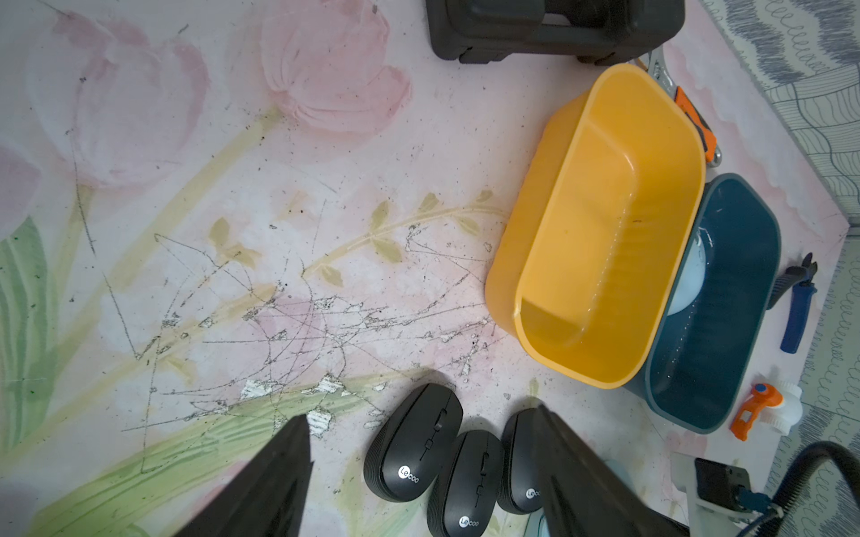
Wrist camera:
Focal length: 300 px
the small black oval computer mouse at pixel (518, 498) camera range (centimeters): 28.5
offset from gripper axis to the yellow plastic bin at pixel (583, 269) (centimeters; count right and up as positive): (17.2, -6.5)
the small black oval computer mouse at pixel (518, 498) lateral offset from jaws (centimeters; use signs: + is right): 8.8
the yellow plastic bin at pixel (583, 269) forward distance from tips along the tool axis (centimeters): 22.5
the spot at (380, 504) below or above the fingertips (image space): below
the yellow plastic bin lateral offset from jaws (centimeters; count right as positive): 17.2
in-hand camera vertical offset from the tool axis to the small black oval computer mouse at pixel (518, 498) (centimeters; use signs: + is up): -22.8
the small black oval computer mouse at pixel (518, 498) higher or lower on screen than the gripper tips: lower
